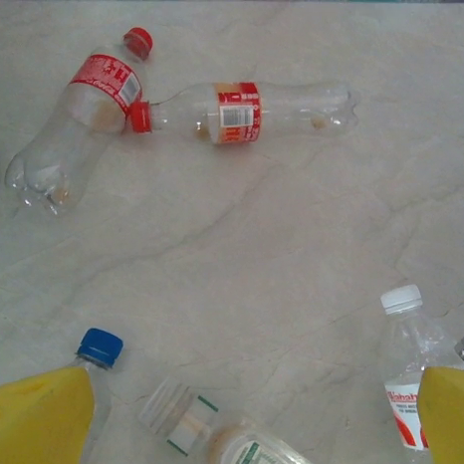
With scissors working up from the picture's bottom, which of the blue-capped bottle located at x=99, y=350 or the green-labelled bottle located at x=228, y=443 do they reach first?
the green-labelled bottle
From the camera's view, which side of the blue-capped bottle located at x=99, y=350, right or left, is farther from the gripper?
left
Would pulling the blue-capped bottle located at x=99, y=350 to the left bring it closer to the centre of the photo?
no
